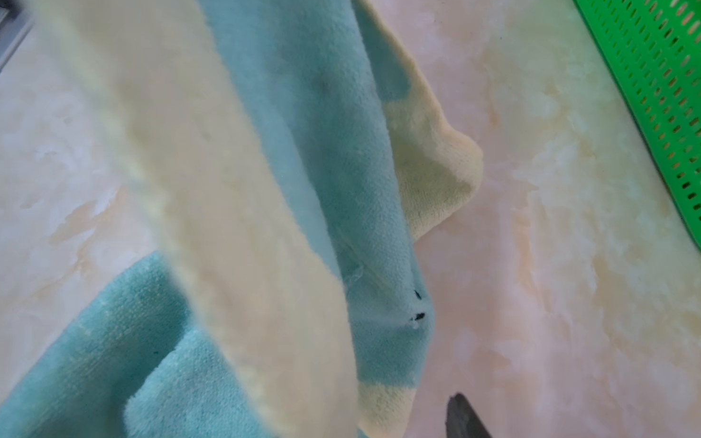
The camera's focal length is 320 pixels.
Looking through the camera, the point at (500, 427) is about 15.7 cm away.
The Euclidean distance from the point at (514, 206) to the point at (500, 427) measures 12.4 cm.
A string stretched from the point at (544, 188) to the point at (682, 431) would measure 14.9 cm.
Along the camera's viewing axis, the point at (682, 431) is 15.5 cm out.
The camera sees the point at (644, 134) at a depth of 21.7 cm.
The 3D distance between the point at (644, 134) and the point at (694, 213) comes to 6.3 cm.
